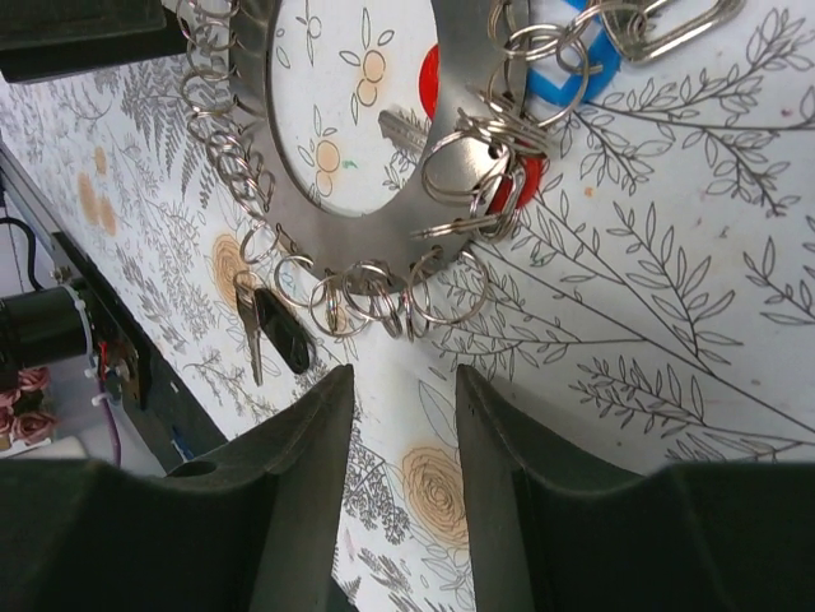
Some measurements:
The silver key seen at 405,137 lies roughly 72 millimetres from the fingertips.
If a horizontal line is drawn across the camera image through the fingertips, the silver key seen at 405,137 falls above it.
